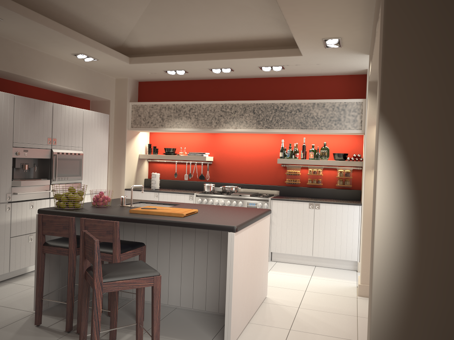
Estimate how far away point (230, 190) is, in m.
6.920
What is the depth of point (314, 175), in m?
6.670
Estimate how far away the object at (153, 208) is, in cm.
390.0
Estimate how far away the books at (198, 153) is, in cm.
729.2
